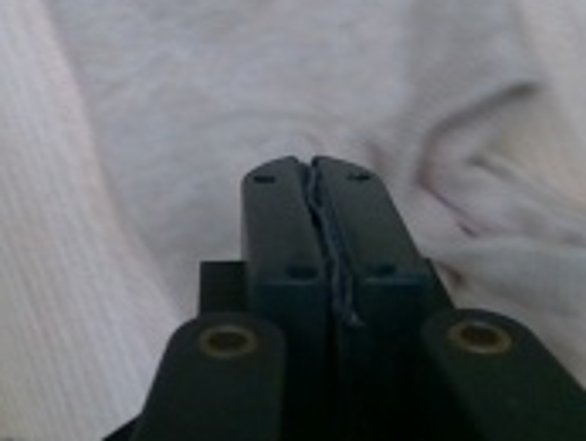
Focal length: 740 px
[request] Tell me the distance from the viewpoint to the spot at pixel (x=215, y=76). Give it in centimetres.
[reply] 15.3
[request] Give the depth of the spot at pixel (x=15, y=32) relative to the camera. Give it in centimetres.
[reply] 15.5
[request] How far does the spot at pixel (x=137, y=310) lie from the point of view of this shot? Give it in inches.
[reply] 6.1
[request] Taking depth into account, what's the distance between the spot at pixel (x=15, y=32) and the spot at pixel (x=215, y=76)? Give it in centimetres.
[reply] 4.6
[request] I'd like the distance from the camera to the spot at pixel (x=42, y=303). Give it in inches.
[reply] 6.1
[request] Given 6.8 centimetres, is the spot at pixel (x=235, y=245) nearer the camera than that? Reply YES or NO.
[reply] NO
